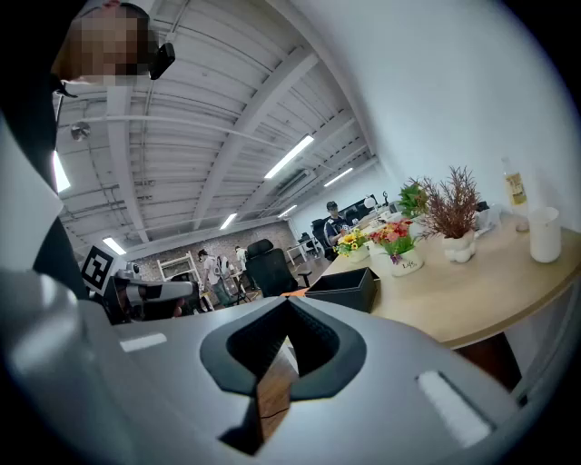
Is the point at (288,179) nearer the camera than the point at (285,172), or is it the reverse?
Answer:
point at (285,172)
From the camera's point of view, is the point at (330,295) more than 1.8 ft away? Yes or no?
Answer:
No.
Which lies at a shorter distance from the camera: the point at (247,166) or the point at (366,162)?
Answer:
point at (247,166)
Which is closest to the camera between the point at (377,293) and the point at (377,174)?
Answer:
point at (377,293)
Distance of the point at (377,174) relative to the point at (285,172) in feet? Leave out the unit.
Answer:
11.9
